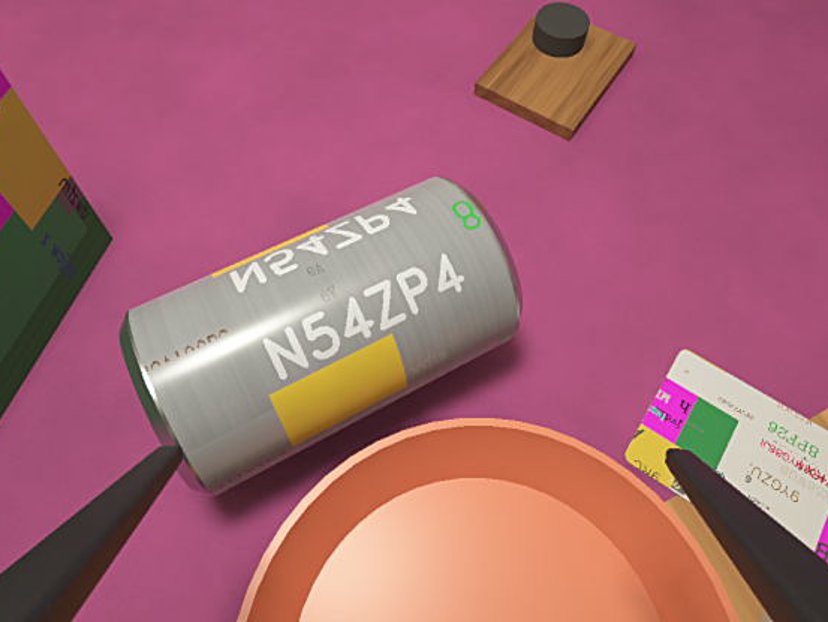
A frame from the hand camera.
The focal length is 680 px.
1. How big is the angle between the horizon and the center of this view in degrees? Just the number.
63
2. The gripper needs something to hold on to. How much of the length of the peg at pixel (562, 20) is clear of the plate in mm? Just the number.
12
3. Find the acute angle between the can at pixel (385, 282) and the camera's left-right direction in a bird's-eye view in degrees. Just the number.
29
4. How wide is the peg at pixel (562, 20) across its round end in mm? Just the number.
27
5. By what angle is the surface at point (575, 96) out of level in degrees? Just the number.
0
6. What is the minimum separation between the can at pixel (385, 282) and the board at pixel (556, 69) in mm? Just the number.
88
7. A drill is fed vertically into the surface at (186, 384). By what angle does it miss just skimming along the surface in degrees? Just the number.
69
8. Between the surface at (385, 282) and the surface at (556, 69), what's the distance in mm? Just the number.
183
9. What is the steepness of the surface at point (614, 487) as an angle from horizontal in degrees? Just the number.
67
